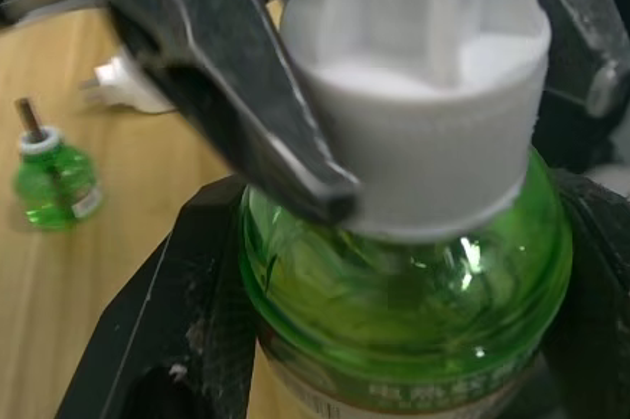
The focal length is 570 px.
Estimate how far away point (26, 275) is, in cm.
29.3
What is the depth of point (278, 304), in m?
0.066
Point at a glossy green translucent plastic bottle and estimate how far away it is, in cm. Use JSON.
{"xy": [404, 344], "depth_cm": 6.3}
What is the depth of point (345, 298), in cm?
6.4
